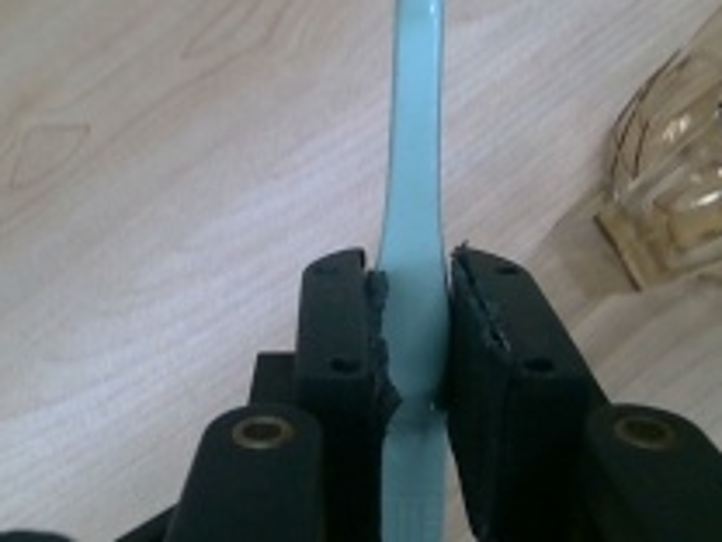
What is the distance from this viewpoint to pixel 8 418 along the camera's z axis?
229mm

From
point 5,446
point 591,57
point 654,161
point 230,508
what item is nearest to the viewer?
point 230,508

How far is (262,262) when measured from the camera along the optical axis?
239mm

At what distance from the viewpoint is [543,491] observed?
0.264ft

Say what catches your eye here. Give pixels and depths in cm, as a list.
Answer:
- light blue toothbrush [414,168]: 10.7 cm

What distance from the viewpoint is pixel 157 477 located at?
22.9 cm

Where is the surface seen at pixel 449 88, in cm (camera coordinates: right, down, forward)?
(2.9, -6.0, 25.0)

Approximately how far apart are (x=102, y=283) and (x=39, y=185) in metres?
0.038

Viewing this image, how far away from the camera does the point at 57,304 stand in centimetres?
23.4

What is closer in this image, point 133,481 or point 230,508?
point 230,508

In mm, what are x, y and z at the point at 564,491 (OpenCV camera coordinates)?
(21, 23, 80)

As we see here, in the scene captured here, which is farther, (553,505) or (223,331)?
(223,331)

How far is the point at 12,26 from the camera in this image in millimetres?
244

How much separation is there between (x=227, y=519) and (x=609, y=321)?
0.667 feet

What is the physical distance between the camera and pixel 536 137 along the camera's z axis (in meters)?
0.249

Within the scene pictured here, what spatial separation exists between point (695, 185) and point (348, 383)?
0.131 metres

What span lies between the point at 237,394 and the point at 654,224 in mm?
131

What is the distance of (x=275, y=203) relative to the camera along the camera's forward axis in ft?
0.792
